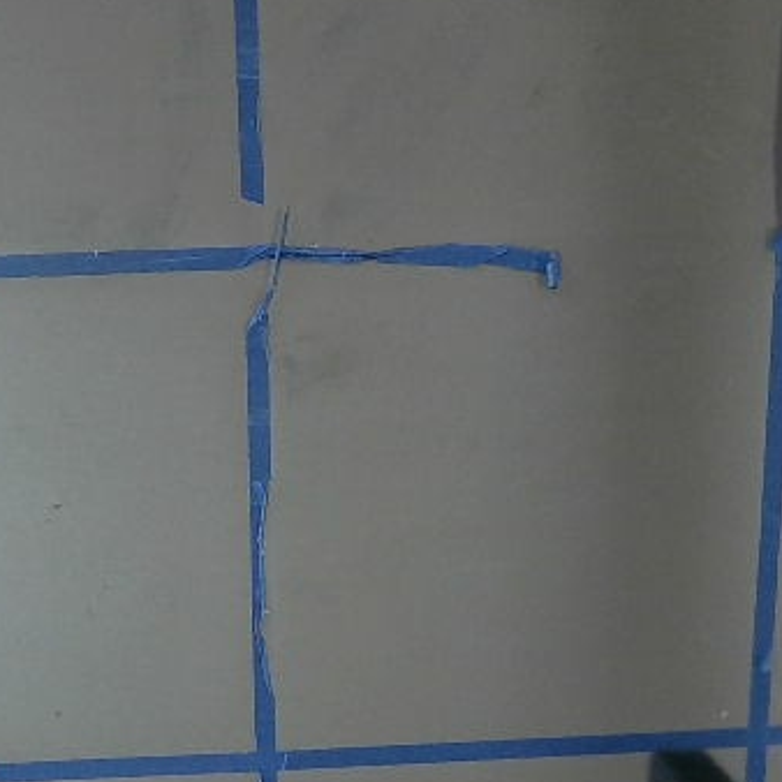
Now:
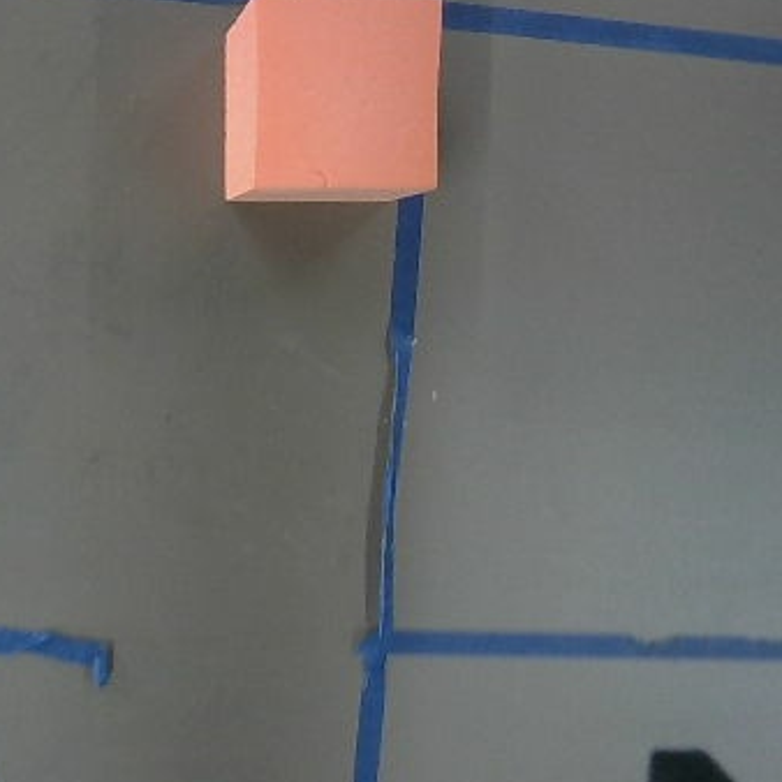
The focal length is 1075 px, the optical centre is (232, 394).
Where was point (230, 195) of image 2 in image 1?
out of view
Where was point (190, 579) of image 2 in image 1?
[622, 192]
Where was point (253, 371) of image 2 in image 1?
[669, 1]
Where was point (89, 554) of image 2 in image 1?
[536, 175]
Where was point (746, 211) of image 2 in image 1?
out of view
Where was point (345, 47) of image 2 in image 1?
out of view
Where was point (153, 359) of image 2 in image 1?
out of view
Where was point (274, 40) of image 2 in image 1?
out of view
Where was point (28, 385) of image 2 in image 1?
[479, 31]
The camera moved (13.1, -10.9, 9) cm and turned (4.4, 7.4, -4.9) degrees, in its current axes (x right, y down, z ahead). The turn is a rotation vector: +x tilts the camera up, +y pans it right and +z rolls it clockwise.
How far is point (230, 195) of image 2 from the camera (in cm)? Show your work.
Match in image 1: out of view, so can't triangulate
Depth ≈ 38.5 cm
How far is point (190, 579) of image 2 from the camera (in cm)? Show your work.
Match in image 1: (622, 192)
Lens distortion: small
With the camera's turn undone = (622, 192) rotated by (-4.4, -7.4, 4.9) degrees = (480, 309)
Disparity in x = 480 - 190 = 290 px
Pixels from centre = 480 - 232 = 248 px
Depth = (focal length * move right - pixels from centre * move ahead) / disparity = (1075 * 13.1 - 248 * 9) / 290 = (14082.5 - 2232) / 290 = 11850.5 / 290 = 40.9 cm
